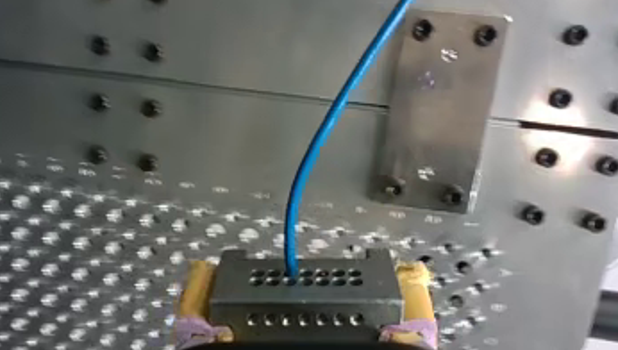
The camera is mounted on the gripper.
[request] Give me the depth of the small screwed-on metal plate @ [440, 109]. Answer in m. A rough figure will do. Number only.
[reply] 0.28
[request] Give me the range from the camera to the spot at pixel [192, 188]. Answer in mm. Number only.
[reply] 306
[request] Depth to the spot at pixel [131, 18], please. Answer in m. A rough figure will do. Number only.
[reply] 0.30
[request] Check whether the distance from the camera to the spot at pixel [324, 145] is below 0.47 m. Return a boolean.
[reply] true
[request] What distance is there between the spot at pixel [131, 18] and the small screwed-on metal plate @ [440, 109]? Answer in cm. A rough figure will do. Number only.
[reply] 17
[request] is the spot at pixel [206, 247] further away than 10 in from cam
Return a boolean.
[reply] true
